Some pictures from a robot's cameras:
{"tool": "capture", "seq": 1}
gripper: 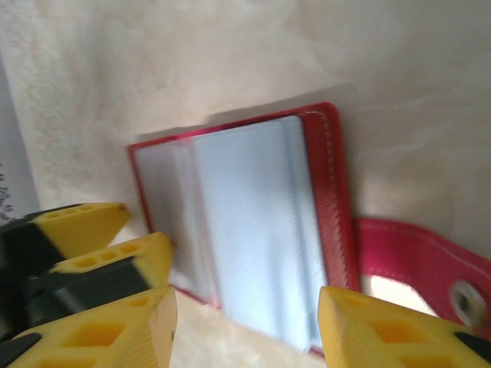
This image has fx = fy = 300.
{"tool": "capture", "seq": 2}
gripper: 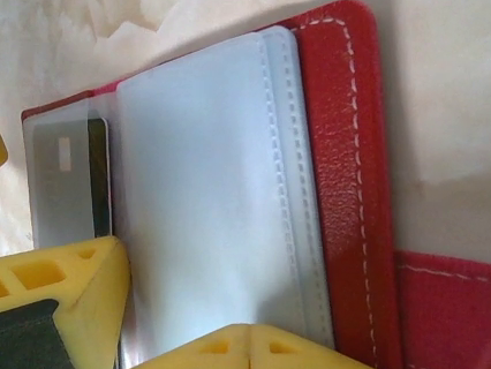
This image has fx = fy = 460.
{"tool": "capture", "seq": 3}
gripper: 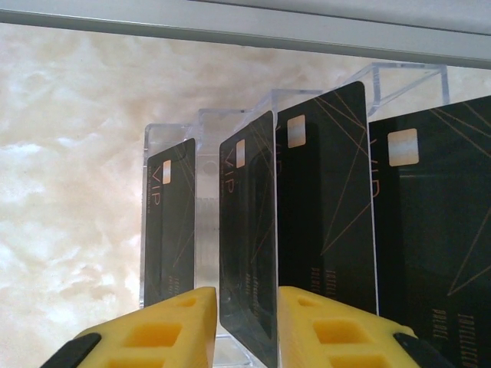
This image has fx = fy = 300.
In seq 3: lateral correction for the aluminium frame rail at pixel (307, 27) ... 44 mm right
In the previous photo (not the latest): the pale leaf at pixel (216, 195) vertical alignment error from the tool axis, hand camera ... 26 mm up
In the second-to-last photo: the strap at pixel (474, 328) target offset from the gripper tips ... 33 mm right, 23 mm up and 18 mm back
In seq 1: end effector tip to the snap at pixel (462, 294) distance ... 61 mm
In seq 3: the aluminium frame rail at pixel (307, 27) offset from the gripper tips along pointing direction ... 172 mm
